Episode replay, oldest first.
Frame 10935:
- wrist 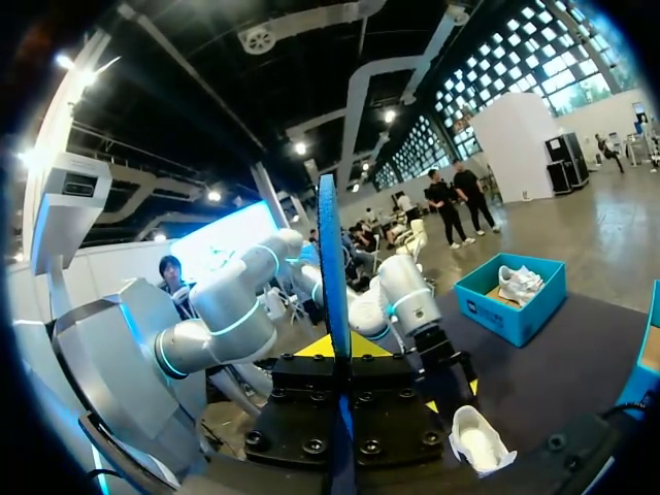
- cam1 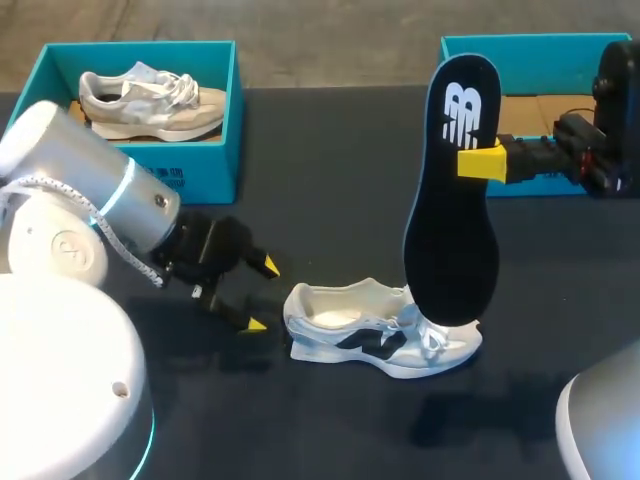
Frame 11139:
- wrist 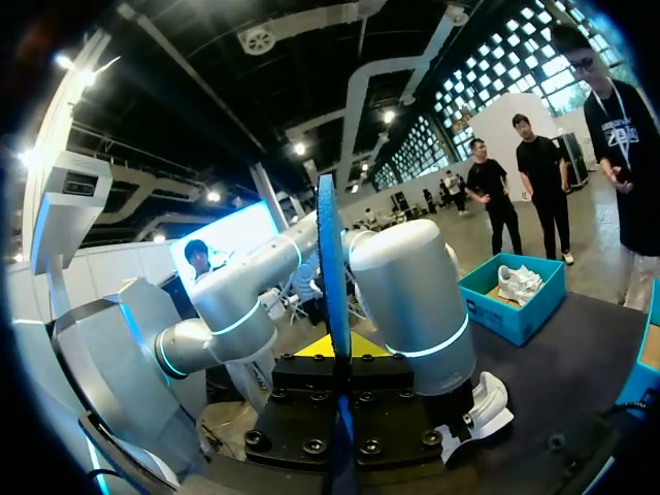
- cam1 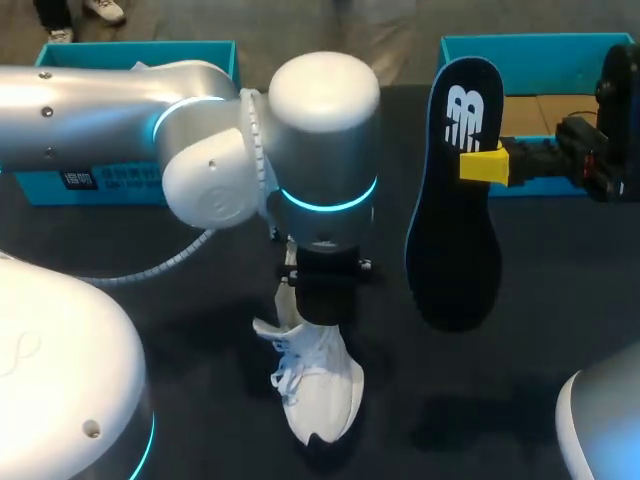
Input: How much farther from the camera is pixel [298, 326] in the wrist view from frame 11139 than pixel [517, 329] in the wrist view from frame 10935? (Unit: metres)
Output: 3.41 metres.
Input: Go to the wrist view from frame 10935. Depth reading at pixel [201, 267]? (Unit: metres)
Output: 1.64 metres.
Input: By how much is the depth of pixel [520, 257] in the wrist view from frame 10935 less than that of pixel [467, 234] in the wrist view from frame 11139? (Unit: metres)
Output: 3.51 metres.
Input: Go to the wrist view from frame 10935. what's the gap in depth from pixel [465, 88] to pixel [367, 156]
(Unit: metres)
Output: 2.87 metres.
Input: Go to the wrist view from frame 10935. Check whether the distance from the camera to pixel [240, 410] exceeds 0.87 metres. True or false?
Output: True.
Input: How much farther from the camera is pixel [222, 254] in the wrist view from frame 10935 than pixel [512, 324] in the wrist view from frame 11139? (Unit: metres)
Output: 1.24 metres.
